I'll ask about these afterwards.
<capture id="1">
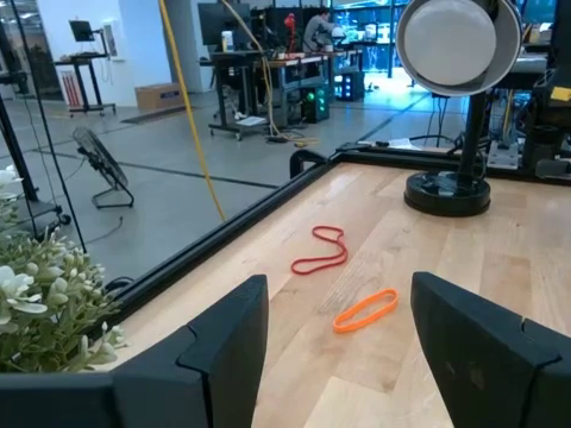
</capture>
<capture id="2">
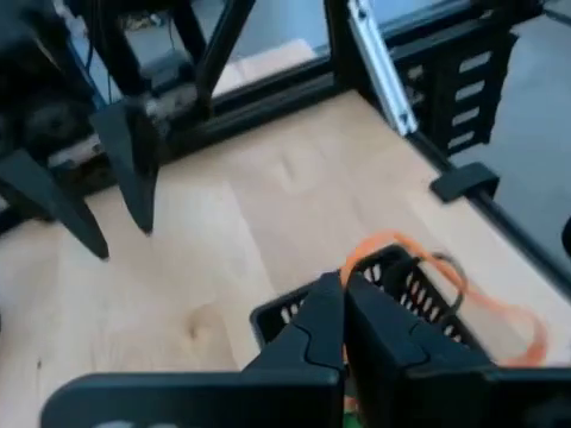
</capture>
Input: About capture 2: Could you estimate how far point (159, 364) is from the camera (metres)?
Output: About 0.30 m.
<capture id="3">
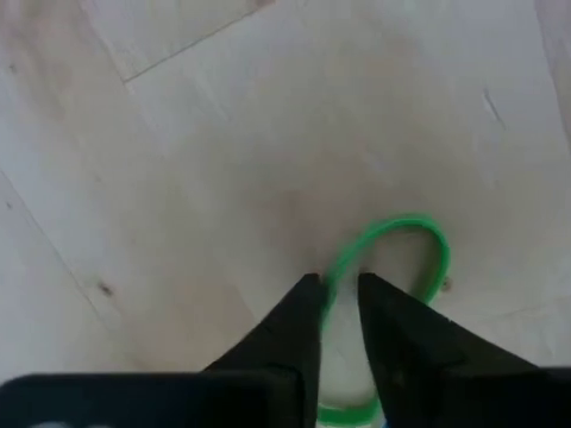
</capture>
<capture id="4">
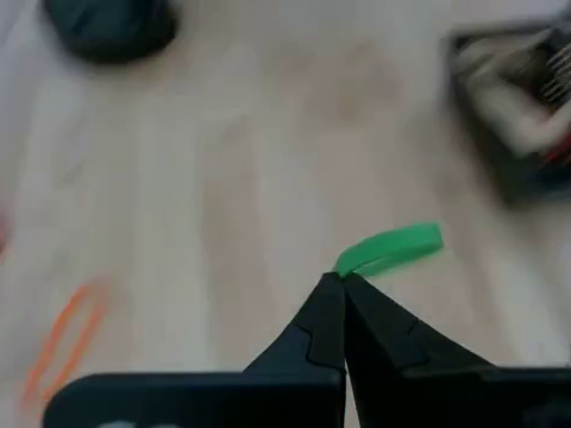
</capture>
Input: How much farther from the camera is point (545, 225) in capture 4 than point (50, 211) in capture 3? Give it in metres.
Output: 0.18 m.
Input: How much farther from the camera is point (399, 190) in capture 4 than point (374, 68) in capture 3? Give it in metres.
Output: 0.22 m.
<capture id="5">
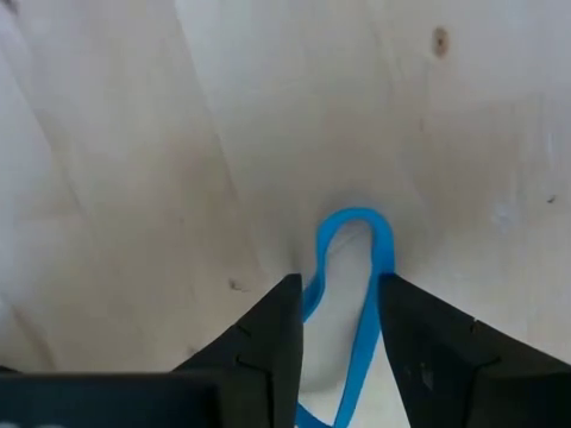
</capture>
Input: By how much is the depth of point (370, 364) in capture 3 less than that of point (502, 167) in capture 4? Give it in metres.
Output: 0.19 m.
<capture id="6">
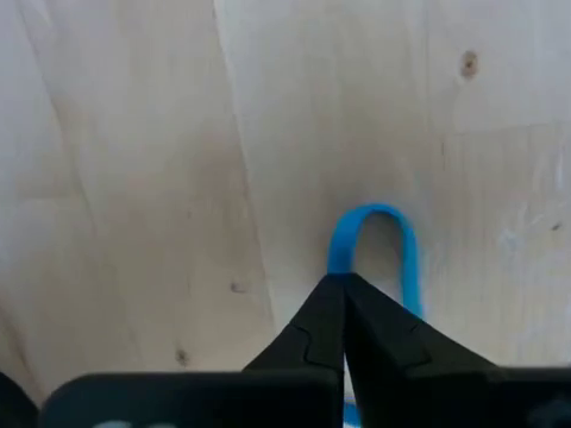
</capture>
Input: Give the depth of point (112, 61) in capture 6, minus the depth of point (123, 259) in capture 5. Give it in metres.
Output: -0.02 m.
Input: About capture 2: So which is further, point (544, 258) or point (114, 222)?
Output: Point (114, 222).
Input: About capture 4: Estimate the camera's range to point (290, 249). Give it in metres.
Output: About 0.28 m.
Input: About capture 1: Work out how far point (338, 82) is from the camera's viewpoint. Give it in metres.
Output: About 5.36 m.
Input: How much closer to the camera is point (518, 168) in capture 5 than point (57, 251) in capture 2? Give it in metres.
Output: 0.32 m.
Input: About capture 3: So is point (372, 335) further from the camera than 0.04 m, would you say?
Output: Yes.
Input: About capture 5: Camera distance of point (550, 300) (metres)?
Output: About 0.10 m.
